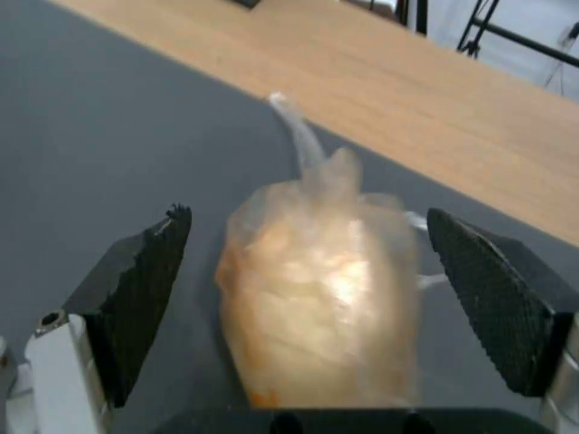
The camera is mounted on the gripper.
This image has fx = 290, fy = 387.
The camera is separated from the spot at (429, 349) by 14.3 cm.
Of the spot at (287, 134) and the spot at (392, 360), the camera is farther from the spot at (287, 134).
Weighing the spot at (284, 143) against the spot at (563, 155) for camera distance, the nearer is the spot at (284, 143).
The spot at (90, 70) appears at a camera distance of 19.8 cm.
